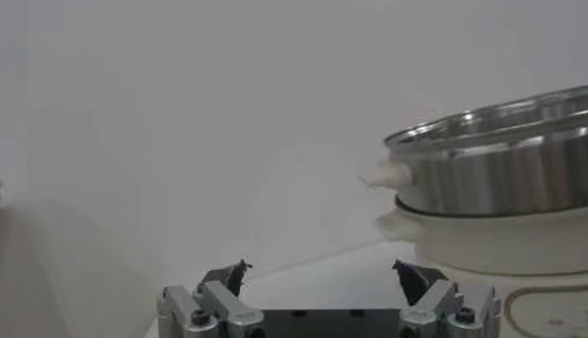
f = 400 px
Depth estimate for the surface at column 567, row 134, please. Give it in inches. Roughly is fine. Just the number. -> 12
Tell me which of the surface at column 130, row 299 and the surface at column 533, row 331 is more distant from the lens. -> surface at column 130, row 299
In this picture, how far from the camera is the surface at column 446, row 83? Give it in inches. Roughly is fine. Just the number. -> 29
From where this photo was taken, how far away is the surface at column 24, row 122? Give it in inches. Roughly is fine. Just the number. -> 26
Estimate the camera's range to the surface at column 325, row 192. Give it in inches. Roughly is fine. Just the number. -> 29
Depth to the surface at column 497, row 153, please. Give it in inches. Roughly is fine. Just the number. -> 13
